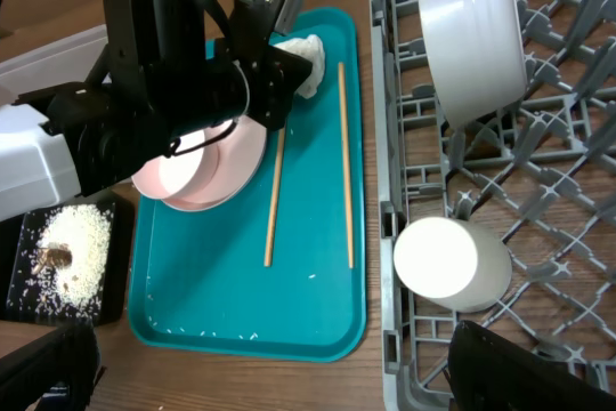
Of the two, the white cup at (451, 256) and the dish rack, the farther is the dish rack.
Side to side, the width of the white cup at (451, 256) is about 6 cm.
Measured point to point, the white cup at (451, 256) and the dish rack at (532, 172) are 15 cm apart.
